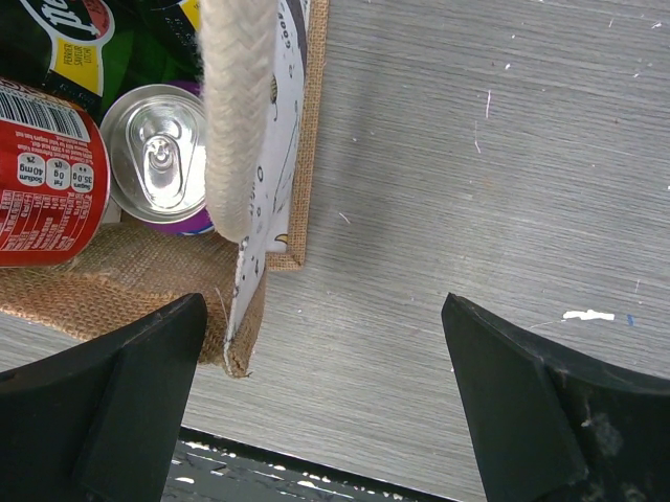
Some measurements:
Question: i need the depth for the small can at [54, 166]
Answer in millimetres. Reply in plain English.
Answer: In camera coordinates, the small can at [54, 166] has a depth of 137 millimetres.

Question: In which lateral direction, left or right, does the small can at [54, 166] sit relative to the gripper? Reply in plain English.
Answer: From the hand's current position, the small can at [54, 166] is to the left.

Question: Straight-line distance, gripper fingertips to the bag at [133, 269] in millimetres? Reply in plain English.
Answer: The bag lies roughly 82 millimetres from the fingertips.

